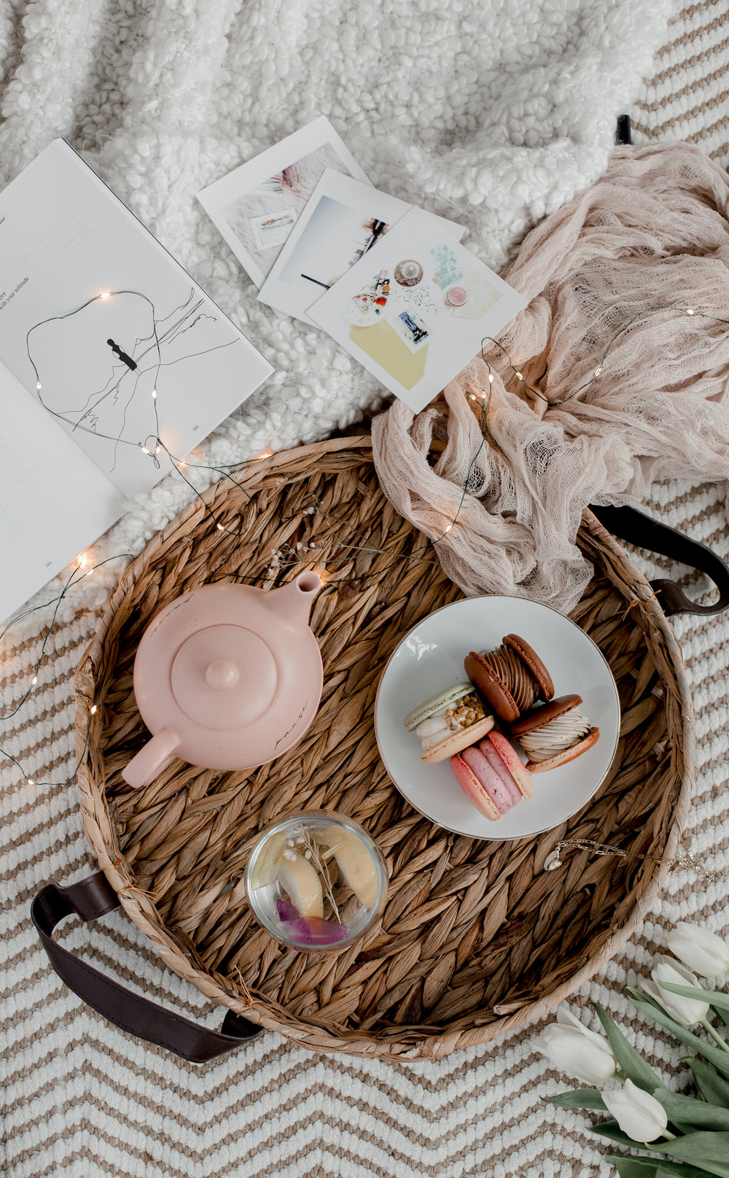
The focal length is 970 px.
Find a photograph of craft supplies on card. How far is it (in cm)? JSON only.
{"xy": [416, 308], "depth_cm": 64.1}
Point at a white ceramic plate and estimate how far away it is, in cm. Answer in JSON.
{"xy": [445, 668], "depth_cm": 61.4}
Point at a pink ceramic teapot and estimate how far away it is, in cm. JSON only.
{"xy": [227, 676], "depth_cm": 50.7}
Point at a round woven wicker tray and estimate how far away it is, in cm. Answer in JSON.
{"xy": [443, 885], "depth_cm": 61.4}
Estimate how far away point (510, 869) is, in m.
0.618
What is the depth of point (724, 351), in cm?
63.9
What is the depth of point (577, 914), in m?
0.617
